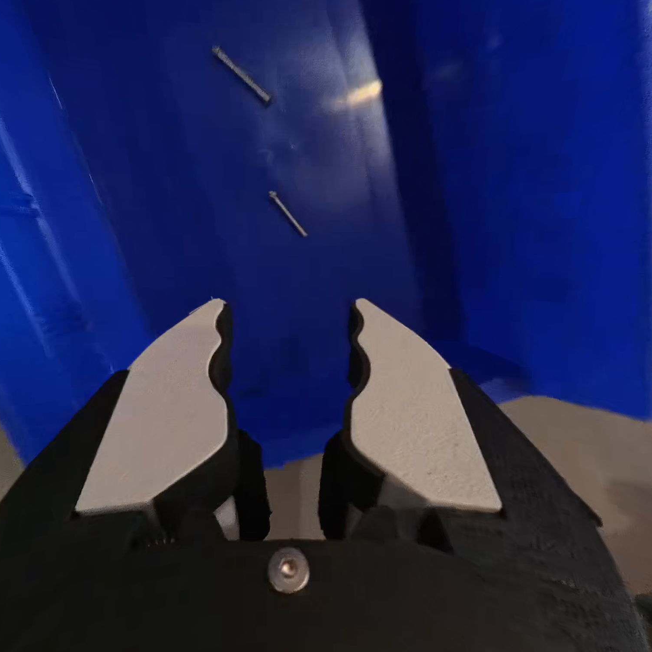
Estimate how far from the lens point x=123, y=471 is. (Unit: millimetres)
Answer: 63 mm.
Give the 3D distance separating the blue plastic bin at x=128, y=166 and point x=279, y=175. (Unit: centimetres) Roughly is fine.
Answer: 8 cm.
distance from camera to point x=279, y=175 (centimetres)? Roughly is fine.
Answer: 19 cm.
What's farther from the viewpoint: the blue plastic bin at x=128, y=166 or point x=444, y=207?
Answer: Point x=444, y=207.
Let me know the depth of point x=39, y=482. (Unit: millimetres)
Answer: 59 mm.
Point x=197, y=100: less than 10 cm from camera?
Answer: No.
